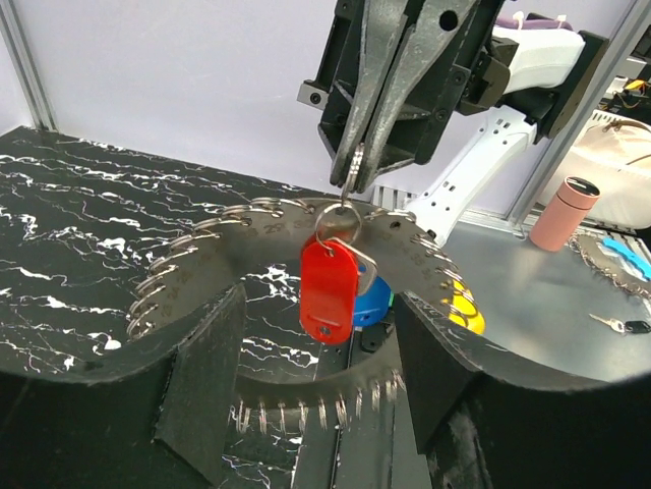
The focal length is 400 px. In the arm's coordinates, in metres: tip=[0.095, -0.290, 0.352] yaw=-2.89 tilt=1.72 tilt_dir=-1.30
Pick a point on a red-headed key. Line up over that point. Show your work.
Red-headed key: at (329, 267)
Going straight down, the gripper lands at: (320, 305)
Gap right in the picture ≈ 0.001 m
Gap up in the picture ≈ 0.007 m
Picture right, in the arm's axes = (cos(yaw), sin(yaw)) = (cos(-2.89), sin(-2.89)) = (-0.969, -0.249)
Picture up, in the arm's axes = (-sin(yaw), cos(yaw)) = (0.249, -0.969)
Move = gap right × picture right + gap up × picture up = 0.001 × (-0.969, -0.249) + 0.007 × (0.249, -0.969) = (0.001, -0.007) m
New position = tip + move = (0.095, -0.290) + (0.001, -0.007) = (0.096, -0.297) m
Length of the move = √(0.001² + (-0.007)²) = 0.007 m
Lined up before moving (within 0.02 m)? 0.007 < 0.02, so yes
